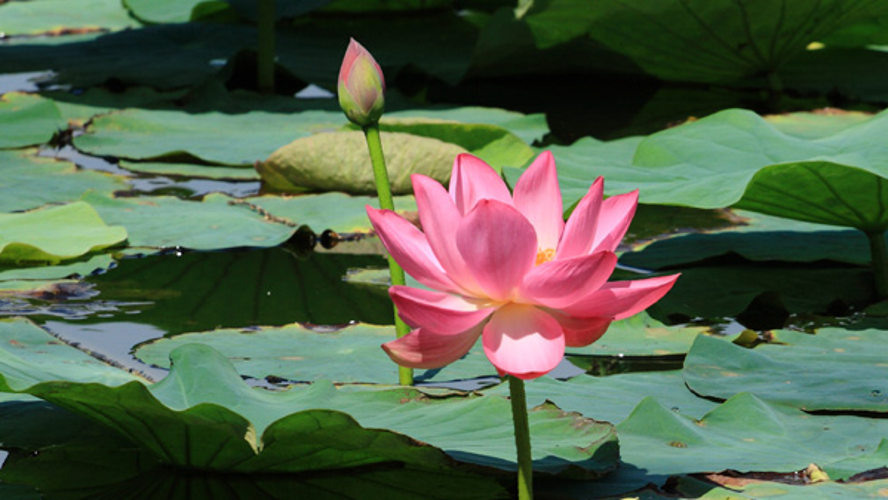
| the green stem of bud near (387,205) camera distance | 5 ft |
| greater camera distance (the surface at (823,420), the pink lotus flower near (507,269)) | the surface at (823,420) |
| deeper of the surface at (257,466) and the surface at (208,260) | the surface at (208,260) |
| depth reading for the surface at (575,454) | 5 ft |
